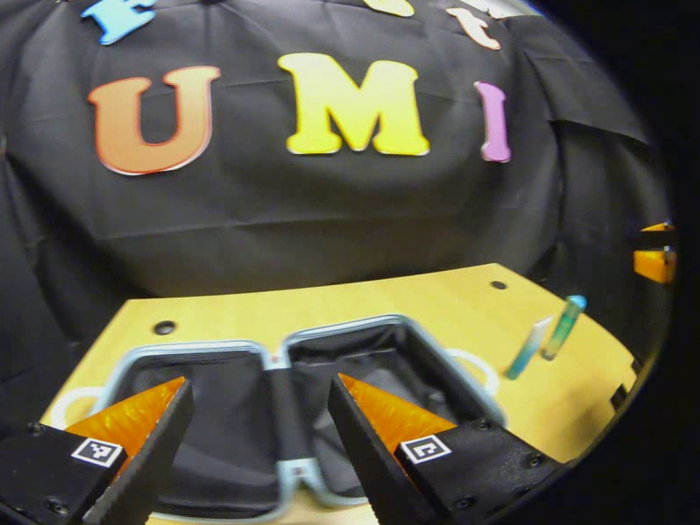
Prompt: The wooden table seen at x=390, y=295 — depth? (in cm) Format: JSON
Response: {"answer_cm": 63.3}

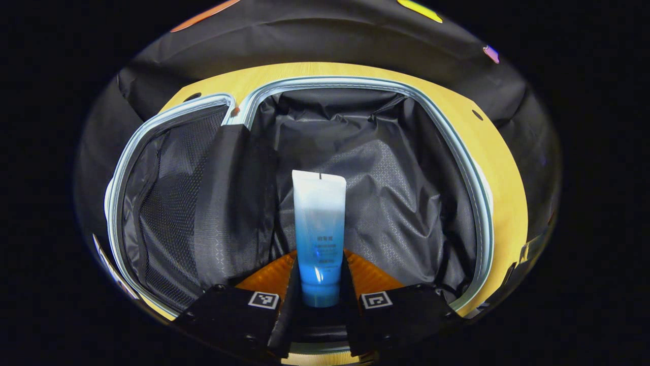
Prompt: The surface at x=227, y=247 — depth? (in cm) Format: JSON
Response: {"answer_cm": 8.5}

